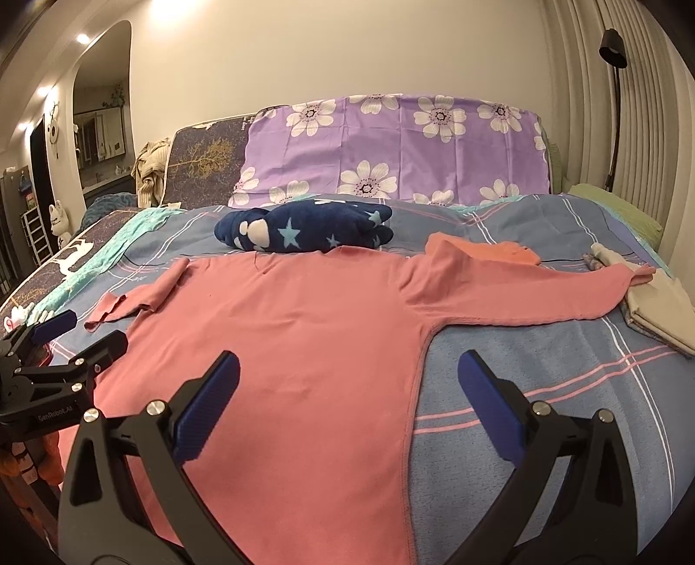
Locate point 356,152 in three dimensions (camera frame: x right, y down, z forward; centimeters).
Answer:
(3.7, -51.9, 104.7)

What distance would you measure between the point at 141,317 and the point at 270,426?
0.922ft

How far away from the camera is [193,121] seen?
3.919 feet

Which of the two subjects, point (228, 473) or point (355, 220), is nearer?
point (228, 473)

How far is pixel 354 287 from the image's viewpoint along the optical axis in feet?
1.19

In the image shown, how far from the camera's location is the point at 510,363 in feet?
0.73

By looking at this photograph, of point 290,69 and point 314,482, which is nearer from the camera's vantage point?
point 314,482

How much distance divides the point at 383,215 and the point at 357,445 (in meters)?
0.45

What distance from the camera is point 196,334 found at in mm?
284

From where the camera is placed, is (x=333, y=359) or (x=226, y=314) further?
(x=226, y=314)

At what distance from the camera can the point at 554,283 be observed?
0.30 meters

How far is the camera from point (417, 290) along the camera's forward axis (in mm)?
328

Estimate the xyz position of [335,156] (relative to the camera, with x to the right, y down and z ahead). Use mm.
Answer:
(-54, -504, 1059)

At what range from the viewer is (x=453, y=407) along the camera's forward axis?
0.650ft

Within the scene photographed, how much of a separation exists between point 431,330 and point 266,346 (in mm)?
179

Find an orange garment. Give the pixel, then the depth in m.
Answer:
(491,252), 0.383 m

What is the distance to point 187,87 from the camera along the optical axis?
3.634 feet

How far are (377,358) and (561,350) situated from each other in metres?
0.21
